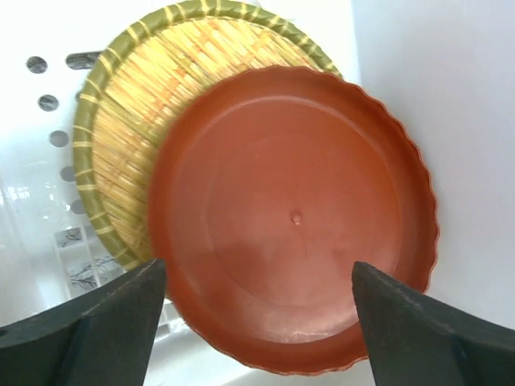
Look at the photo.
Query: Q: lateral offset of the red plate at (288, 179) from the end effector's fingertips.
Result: Right 1.6 centimetres.
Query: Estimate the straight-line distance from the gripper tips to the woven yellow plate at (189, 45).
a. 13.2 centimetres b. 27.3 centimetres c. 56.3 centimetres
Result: a
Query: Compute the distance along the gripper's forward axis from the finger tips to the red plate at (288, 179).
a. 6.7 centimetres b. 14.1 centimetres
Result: a
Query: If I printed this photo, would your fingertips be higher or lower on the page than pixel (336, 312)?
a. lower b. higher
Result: b
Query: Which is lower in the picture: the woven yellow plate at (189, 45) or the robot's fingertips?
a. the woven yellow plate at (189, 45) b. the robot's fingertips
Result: b
